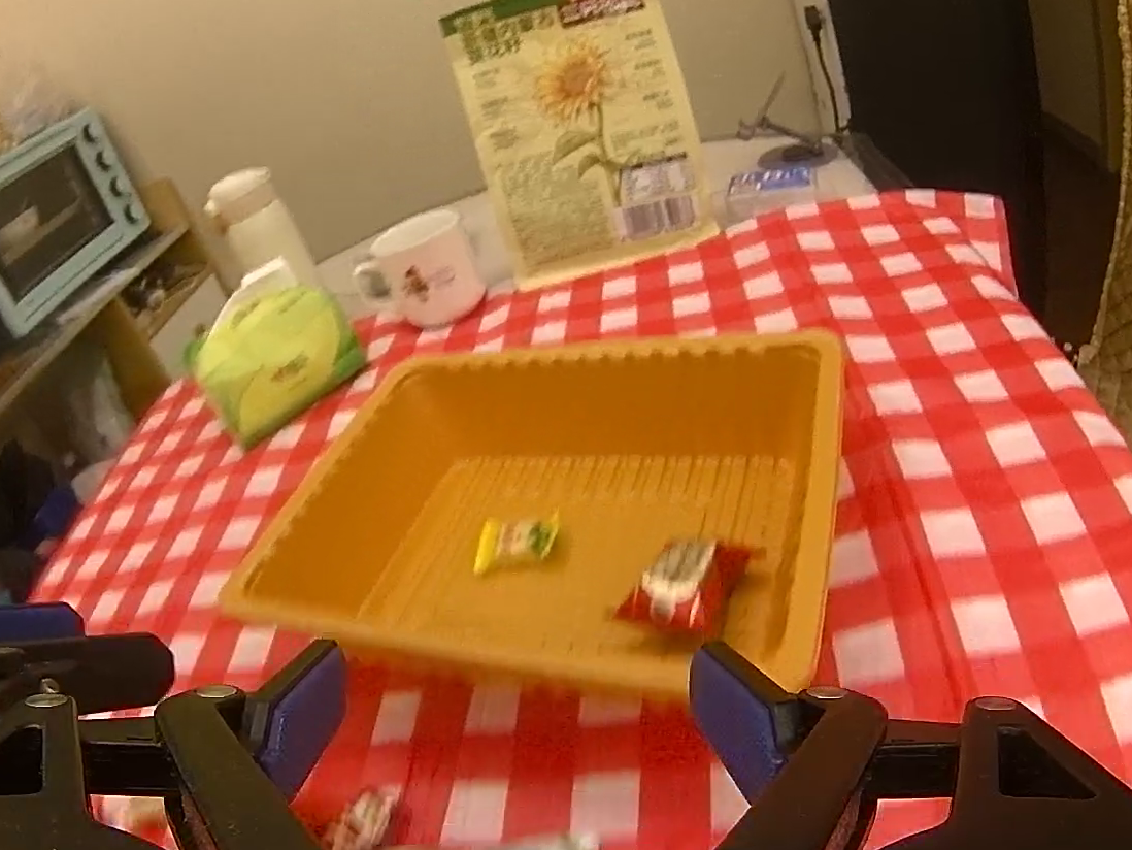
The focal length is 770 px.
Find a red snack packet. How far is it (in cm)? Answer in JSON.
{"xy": [684, 592], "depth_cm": 31.8}
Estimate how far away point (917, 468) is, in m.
0.357
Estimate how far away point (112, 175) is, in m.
1.293
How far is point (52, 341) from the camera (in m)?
1.070
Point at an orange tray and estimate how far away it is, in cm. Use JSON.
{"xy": [650, 443], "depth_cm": 43.3}
